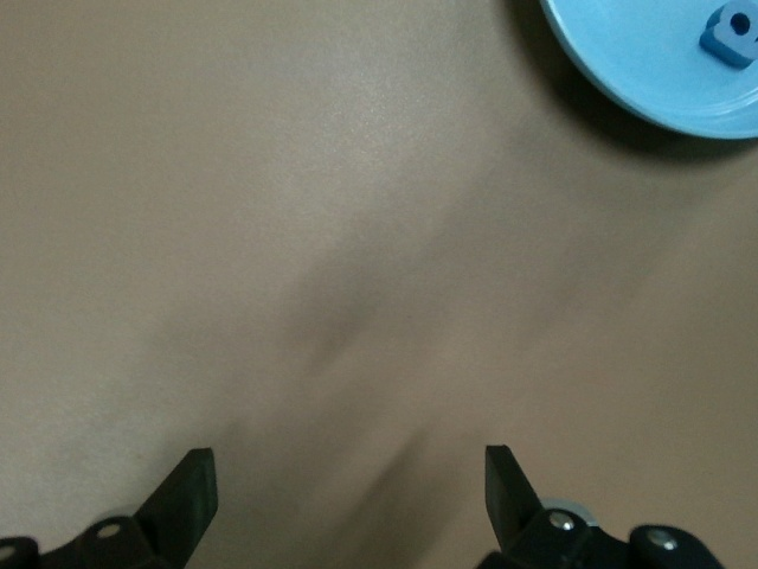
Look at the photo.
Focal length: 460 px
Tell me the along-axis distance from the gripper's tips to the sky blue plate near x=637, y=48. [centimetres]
~7.9 centimetres
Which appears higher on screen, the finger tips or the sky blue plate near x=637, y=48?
the sky blue plate near x=637, y=48
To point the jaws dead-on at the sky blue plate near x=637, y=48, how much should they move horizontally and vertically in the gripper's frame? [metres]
0.138 metres right, 0.169 metres up
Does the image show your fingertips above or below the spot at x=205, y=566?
above
